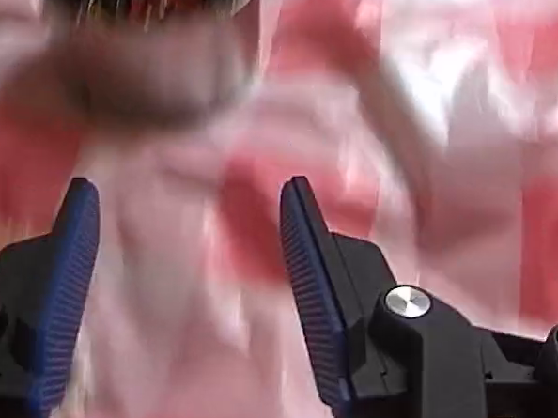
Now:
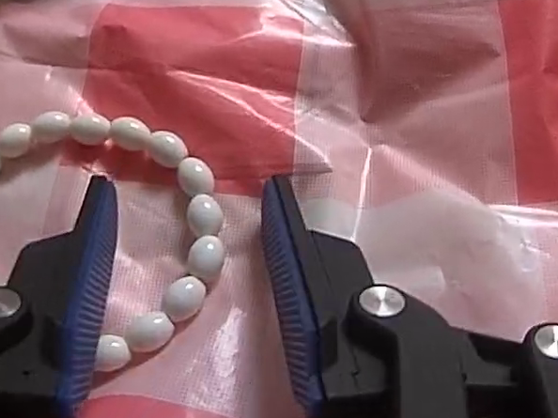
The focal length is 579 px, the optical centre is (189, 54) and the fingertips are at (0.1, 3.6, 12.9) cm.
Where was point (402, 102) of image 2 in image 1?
[444, 254]
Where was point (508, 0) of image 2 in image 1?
[529, 185]
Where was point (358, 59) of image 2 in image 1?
[417, 221]
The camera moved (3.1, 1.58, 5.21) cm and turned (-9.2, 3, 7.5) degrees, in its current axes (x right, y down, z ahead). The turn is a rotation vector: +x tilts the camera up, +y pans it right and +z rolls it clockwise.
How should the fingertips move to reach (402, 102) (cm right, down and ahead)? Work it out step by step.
Match in image 1: (444, 254)
Lens distortion: too large to triangulate
Depth by eye ≈ 13.9 cm
Right of the camera ≈ 5.4 cm
Down from the camera ≈ 1.2 cm
Offset = (right, down, depth) - fingertips = (5.4, 1.2, 13.9) - (0.1, 3.6, 12.9) = (5.3, -2.4, 1.0) cm
Would the fingertips close on that exact spot? no
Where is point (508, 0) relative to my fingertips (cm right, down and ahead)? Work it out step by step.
Match in image 1: (529, 185)
Lens distortion: too large to triangulate
Depth by eye ≈ 13.7 cm
Right of the camera ≈ 8.5 cm
Down from the camera ≈ -1.4 cm
Offset = (right, down, depth) - fingertips = (8.5, -1.4, 13.7) - (0.1, 3.6, 12.9) = (8.4, -5.0, 0.8) cm
Would the fingertips close on that exact spot? no
